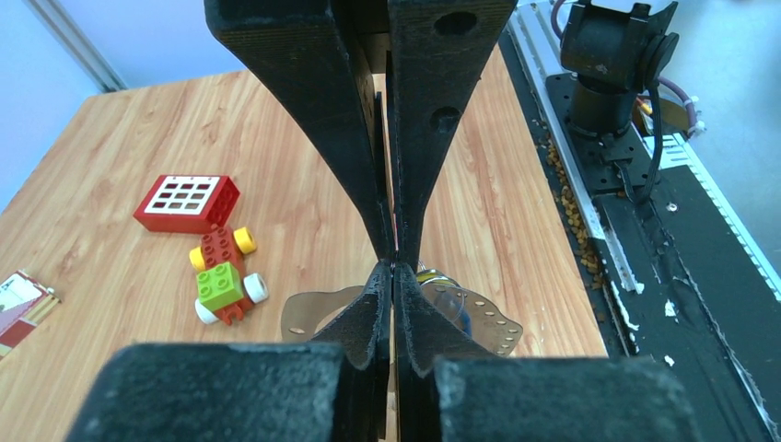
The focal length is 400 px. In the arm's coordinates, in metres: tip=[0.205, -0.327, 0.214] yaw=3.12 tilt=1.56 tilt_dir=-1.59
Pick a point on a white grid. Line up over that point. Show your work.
White grid: at (186, 201)
Where the gripper would land: (393, 271)
Error right in the picture ≈ -0.271 m
Error up in the picture ≈ 0.215 m
Picture right, in the arm's axes = (cos(yaw), sin(yaw)) = (cos(3.12), sin(3.12)) = (-1.000, 0.022)
Picture up, in the arm's axes = (-sin(yaw), cos(yaw)) = (-0.022, -1.000)
Move = error right * picture right + error up * picture up = -0.271 * (-1.000, 0.022) + 0.215 * (-0.022, -1.000) = (0.266, -0.221) m
New position = tip + move = (0.205, -0.327) + (0.266, -0.221) = (0.471, -0.548) m
Length of the move = sqrt(0.266^2 + (-0.221)^2) = 0.346 m
Lined up already (within 0.02 m)? 0.346 >= 0.02, so no
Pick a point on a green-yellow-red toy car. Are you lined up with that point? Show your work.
Green-yellow-red toy car: at (222, 273)
Where the gripper would land: (393, 271)
Error right in the picture ≈ -0.187 m
Error up in the picture ≈ 0.107 m
Picture right, in the arm's axes = (cos(yaw), sin(yaw)) = (cos(3.12), sin(3.12)) = (-1.000, 0.022)
Picture up, in the arm's axes = (-sin(yaw), cos(yaw)) = (-0.022, -1.000)
Move = error right * picture right + error up * picture up = -0.187 * (-1.000, 0.022) + 0.107 * (-0.022, -1.000) = (0.185, -0.111) m
New position = tip + move = (0.205, -0.327) + (0.185, -0.111) = (0.390, -0.438) m
Length of the move = sqrt(0.185^2 + (-0.111)^2) = 0.216 m
Lined up (within 0.02 m)? 0.216 >= 0.02, so no
